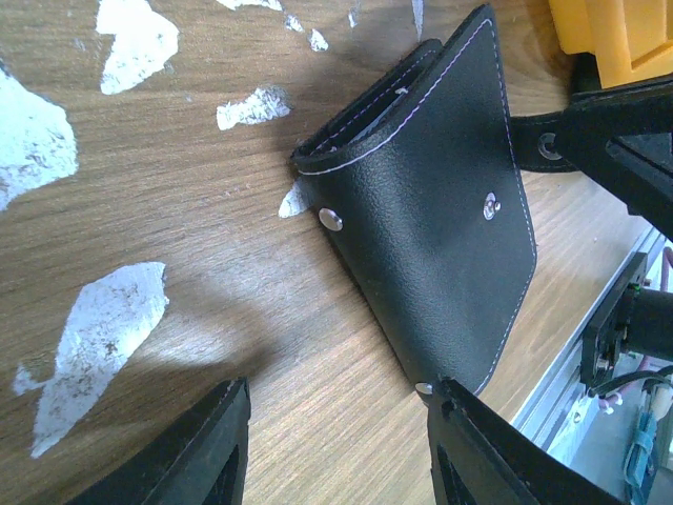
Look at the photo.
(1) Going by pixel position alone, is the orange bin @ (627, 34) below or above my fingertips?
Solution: above
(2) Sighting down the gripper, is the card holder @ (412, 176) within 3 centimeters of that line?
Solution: no
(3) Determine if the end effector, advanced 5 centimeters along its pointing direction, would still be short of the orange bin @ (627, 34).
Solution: yes
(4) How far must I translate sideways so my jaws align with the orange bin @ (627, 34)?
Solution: right by 11.8 centimeters
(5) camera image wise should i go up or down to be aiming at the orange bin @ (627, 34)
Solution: up
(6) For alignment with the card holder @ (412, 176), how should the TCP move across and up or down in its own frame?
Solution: right by 1.8 centimeters / up by 4.7 centimeters
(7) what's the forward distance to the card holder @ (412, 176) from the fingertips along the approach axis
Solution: 2.5 centimeters
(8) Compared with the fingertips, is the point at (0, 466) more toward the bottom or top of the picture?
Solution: bottom
